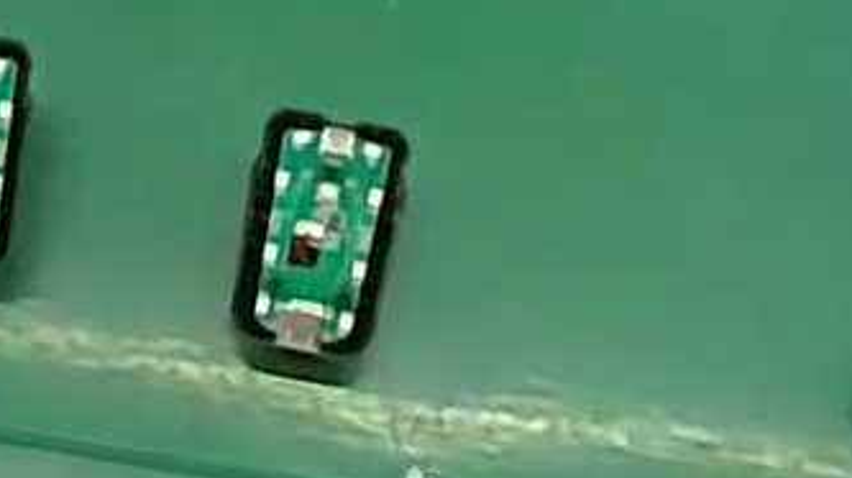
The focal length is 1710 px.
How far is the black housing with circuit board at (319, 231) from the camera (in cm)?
51.4
